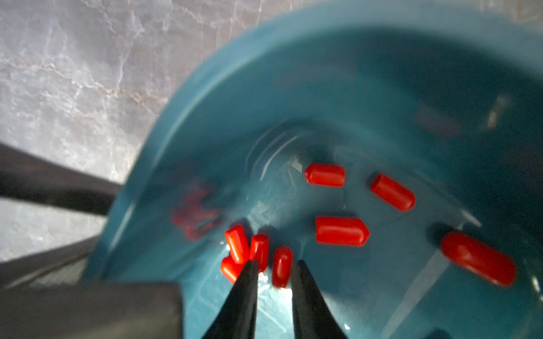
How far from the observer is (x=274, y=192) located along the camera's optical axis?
10.2 centimetres

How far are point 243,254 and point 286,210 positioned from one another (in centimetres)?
3.2

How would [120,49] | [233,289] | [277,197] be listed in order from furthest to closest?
[120,49]
[277,197]
[233,289]

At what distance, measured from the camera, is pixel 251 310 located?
0.08 m

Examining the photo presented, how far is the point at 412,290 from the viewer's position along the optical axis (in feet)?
0.31

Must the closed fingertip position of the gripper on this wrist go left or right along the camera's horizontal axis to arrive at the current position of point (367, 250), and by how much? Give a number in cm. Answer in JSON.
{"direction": "right", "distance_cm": 4.8}

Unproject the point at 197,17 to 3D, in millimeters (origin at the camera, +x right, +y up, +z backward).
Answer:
(-43, 79, -109)

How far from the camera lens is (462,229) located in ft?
0.28

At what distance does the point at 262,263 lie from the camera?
0.331 ft

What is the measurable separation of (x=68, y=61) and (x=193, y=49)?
100 mm

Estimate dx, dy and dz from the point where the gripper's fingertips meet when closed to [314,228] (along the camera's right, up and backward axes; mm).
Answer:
(21, 20, -4)

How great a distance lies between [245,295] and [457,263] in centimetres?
9.5

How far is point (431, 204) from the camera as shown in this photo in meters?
0.09

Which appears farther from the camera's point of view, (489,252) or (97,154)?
(97,154)

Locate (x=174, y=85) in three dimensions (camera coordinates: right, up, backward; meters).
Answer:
(-0.058, 0.045, -0.115)

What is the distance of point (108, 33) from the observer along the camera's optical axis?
124mm

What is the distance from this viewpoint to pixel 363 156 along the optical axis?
0.09 metres

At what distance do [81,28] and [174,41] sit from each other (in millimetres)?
76

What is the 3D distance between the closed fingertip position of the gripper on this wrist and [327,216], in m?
0.04

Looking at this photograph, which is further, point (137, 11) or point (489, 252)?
point (137, 11)

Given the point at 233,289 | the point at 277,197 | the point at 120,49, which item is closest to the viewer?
the point at 233,289

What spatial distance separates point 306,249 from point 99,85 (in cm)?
16.4

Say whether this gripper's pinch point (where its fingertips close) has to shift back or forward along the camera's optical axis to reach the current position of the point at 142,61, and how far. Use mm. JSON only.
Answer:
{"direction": "forward", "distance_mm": 24}

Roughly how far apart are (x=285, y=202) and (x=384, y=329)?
7.8 cm

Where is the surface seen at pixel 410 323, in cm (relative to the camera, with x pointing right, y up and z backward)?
(6.9, -7.4, -9.5)

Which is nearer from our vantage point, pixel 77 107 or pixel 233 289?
pixel 233 289

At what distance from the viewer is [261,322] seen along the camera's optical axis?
0.354 feet
